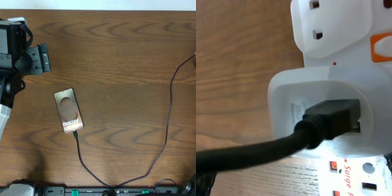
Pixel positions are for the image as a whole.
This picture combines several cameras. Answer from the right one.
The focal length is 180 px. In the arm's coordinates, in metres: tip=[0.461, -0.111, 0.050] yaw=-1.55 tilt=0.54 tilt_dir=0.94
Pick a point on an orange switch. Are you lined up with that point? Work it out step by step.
Orange switch: at (391, 44)
Where the gripper would land: (324, 131)
Offset right in the picture: about 0.044 m
Offset up in the picture: about 0.063 m
Picture right, in the arm's axes = (cos(yaw), sin(yaw)) = (cos(-1.55), sin(-1.55)) = (0.021, -1.000)
Picture up, in the arm's axes = (-sin(yaw), cos(yaw)) = (1.000, 0.021)
Move = offset right * picture right + offset up * picture up = 0.044 * (0.021, -1.000) + 0.063 * (1.000, 0.021) = (0.064, -0.043) m
Target = tip + move = (0.461, -0.111) + (0.064, -0.043) = (0.525, -0.154) m
Distance to move = sqrt(0.064^2 + (-0.043)^2) = 0.077 m
Lined up (within 0.02 m)? 0.077 >= 0.02, so no
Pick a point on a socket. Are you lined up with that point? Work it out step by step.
Socket: at (349, 22)
Where the gripper would land: (324, 131)
Offset right in the picture: about 0.023 m
Offset up in the picture: about 0.077 m
Picture right, in the arm's axes = (cos(yaw), sin(yaw)) = (cos(-1.55), sin(-1.55)) = (0.021, -1.000)
Picture up, in the arm's axes = (-sin(yaw), cos(yaw)) = (1.000, 0.021)
Move = offset right * picture right + offset up * picture up = 0.023 * (0.021, -1.000) + 0.077 * (1.000, 0.021) = (0.077, -0.021) m
Target = tip + move = (0.461, -0.111) + (0.077, -0.021) = (0.538, -0.132) m
Distance to move = sqrt(0.077^2 + (-0.021)^2) = 0.080 m
Lined up (within 0.02 m)? 0.080 >= 0.02, so no
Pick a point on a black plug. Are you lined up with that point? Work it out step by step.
Black plug: at (332, 118)
Where the gripper would land: (324, 131)
Offset right in the picture: about 0.027 m
Offset up in the picture: about 0.033 m
Picture right, in the arm's axes = (cos(yaw), sin(yaw)) = (cos(-1.55), sin(-1.55)) = (0.021, -1.000)
Picture up, in the arm's axes = (-sin(yaw), cos(yaw)) = (1.000, 0.021)
Move = offset right * picture right + offset up * picture up = 0.027 * (0.021, -1.000) + 0.033 * (1.000, 0.021) = (0.034, -0.026) m
Target = tip + move = (0.461, -0.111) + (0.034, -0.026) = (0.495, -0.137) m
Distance to move = sqrt(0.034^2 + (-0.026)^2) = 0.043 m
Lined up (within 0.02 m)? 0.043 >= 0.02, so no
